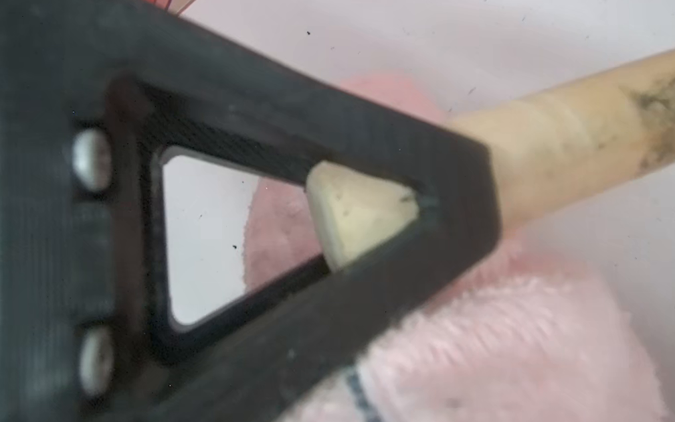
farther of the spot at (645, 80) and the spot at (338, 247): spot at (645, 80)
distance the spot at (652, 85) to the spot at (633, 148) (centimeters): 1.4
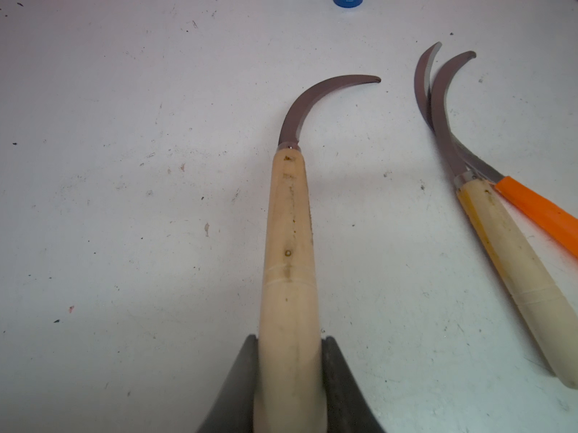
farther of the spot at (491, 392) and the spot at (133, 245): spot at (133, 245)
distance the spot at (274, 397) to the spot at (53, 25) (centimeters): 47.2
